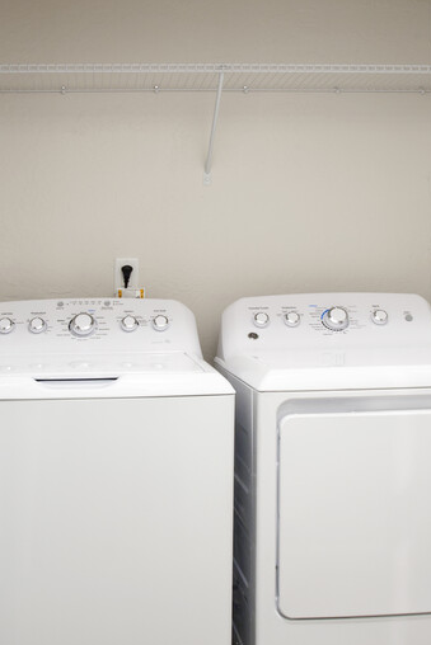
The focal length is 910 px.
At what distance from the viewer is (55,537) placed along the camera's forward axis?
72.7 inches

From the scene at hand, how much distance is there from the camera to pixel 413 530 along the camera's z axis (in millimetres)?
1935

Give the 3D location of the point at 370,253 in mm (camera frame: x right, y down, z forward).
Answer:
(490, -220, 2866)

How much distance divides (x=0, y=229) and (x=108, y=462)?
45.7 inches

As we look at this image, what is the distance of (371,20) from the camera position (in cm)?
281

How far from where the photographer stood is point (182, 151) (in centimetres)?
278

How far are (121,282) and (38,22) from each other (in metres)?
0.82

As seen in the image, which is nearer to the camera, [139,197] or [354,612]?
[354,612]

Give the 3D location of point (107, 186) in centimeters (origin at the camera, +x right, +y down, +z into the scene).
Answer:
(-33, -42, 278)

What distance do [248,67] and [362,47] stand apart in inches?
20.1

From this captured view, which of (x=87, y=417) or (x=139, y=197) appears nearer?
(x=87, y=417)

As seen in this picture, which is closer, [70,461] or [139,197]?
[70,461]

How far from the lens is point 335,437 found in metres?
1.91

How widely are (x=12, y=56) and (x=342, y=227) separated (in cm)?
114

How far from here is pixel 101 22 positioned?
2741mm

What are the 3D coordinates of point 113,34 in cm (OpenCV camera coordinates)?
(-31, -87, 275)

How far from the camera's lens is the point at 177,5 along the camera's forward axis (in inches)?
108

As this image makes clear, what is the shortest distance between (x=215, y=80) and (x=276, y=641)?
164 cm

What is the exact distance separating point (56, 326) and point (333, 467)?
0.91m

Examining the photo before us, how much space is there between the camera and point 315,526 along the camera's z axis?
1.92 meters

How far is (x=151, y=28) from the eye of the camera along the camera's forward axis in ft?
9.02
